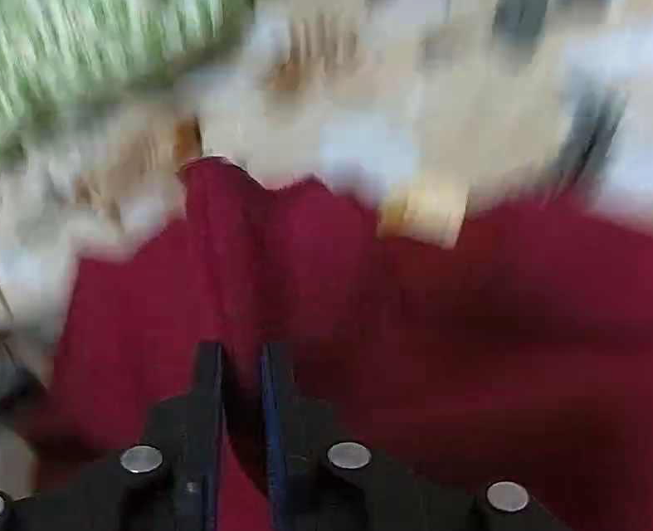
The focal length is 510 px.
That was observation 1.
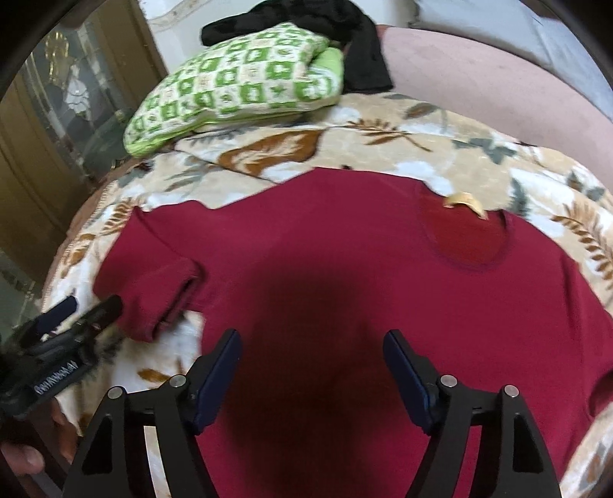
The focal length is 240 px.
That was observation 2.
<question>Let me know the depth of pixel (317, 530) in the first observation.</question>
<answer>6.9 centimetres</answer>
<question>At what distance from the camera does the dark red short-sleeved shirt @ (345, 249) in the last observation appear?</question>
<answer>18.6 centimetres</answer>
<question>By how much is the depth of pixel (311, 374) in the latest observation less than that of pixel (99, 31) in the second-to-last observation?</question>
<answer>24.5 centimetres</answer>
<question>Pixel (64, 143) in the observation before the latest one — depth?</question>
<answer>48.4 centimetres</answer>
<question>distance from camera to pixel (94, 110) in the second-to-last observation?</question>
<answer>48.5 centimetres</answer>
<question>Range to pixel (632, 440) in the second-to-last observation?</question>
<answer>13.3 centimetres</answer>
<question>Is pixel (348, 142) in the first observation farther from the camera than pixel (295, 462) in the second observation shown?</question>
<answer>yes</answer>
